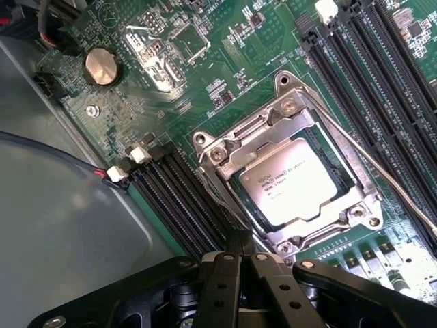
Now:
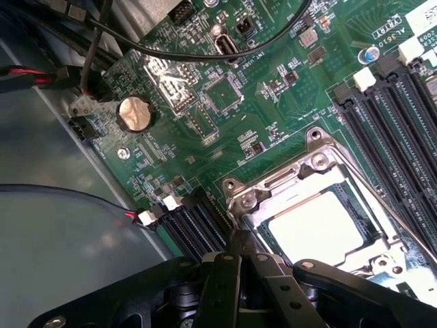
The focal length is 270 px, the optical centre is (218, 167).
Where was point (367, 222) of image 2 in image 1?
[341, 171]
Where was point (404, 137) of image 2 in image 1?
[374, 78]
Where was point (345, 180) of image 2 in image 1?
[315, 125]
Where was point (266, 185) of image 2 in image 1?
[236, 135]
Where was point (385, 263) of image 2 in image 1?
[361, 213]
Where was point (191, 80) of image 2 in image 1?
[157, 29]
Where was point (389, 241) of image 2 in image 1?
[365, 191]
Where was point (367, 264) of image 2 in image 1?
[342, 216]
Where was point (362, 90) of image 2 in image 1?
[325, 21]
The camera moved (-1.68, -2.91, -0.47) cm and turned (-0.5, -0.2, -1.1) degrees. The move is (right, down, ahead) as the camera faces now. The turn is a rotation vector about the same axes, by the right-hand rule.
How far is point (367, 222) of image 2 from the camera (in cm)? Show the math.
Same point in image 1: (341, 171)
Lens distortion: small
Corrected for the turn = (341, 171) rotated by (0.5, 0.2, 1.1) degrees = (342, 171)
Parallax in y = 171 − 222 = -51 px
Pixels from centre = 171 − 167 = 4 px
Depth = (focal length × move down − pixels from centre × move ahead) ÷ parallax = (270 × (-2.91) − 4 × (-0.47)) ÷ (-51) = (-785.7 − (-1.88)) ÷ (-51) = -783.82 ÷ (-51) = 15.4 cm
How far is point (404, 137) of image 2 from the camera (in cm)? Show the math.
Same point in image 1: (374, 78)
Lens distortion: small
Corrected for the turn = (374, 78) rotated by (0.5, 0.2, 1.1) degrees = (377, 78)
Parallax in y = 78 − 137 = -59 px
Pixels from centre = 78 − 167 = -89 px
Depth = (focal length × move down − pixels from centre × move ahead) ÷ parallax = (270 × (-2.91) − (-89) × (-0.47)) ÷ (-59) = (-785.7 − 41.83) ÷ (-59) = -827.53 ÷ (-59) = 14.0 cm
